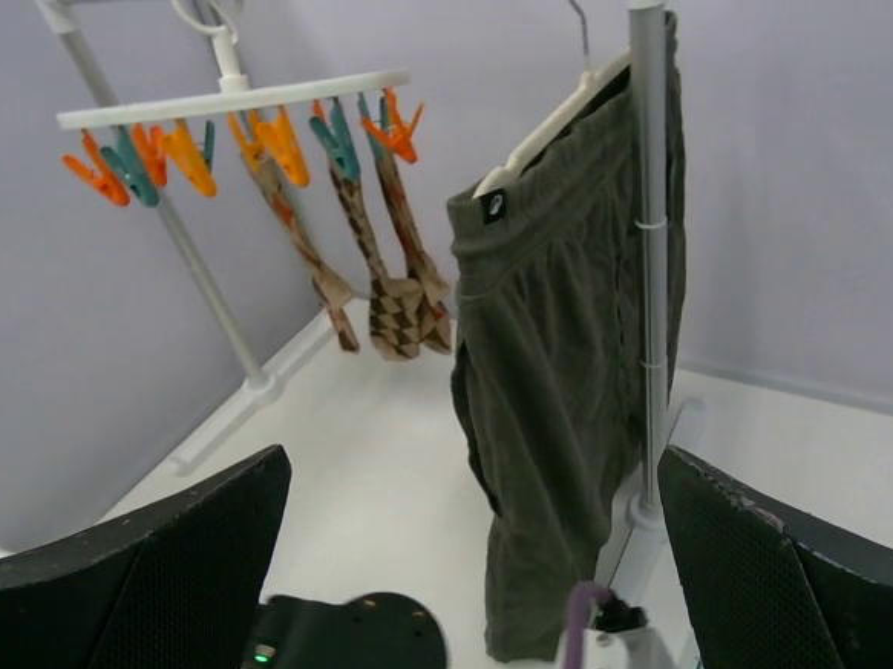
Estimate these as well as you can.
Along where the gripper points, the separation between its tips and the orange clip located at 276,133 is 40cm.
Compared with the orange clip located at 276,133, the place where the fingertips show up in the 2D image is lower.
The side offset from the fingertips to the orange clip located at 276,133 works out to 17cm to the left.
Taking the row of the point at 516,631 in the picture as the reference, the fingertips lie above it.
